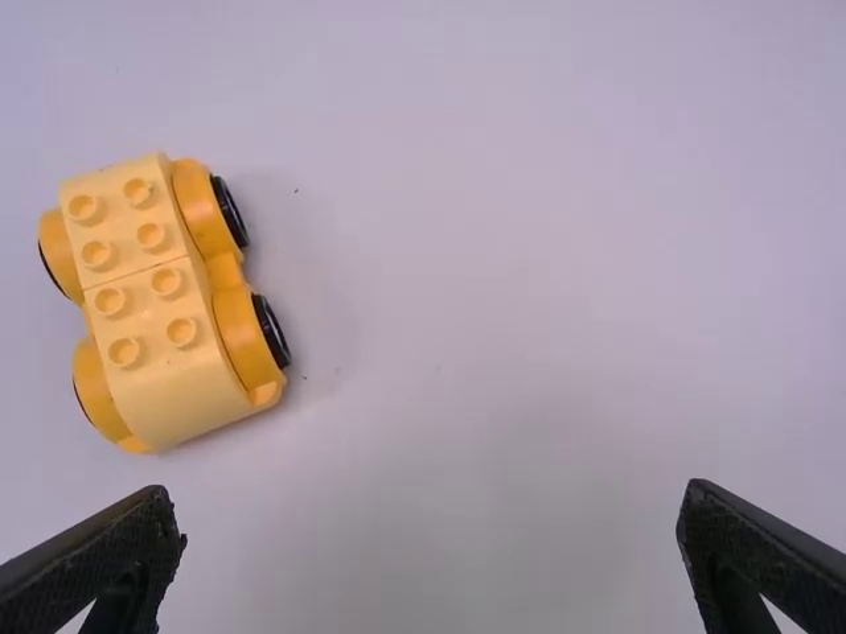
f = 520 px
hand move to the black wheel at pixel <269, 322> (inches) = left by 1.9; up by 0.1; forward by 2.9
